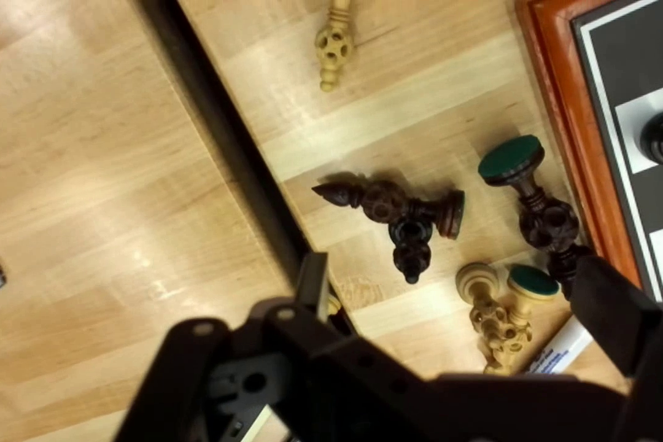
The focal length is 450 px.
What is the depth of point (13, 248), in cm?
32.0
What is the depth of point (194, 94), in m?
0.281
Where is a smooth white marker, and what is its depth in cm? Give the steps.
Position in the image: (561, 353)
Edge pixels: (548, 343), (570, 363)
Size in pixels = sqrt((570 - 548)^2 + (363 - 343)^2) = 30 px
Physical size ≈ 1.9 cm
Distance = focal length * physical size / size in pixels = 450 * 1.9 / 30 = 28.5 cm
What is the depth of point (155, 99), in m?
0.274
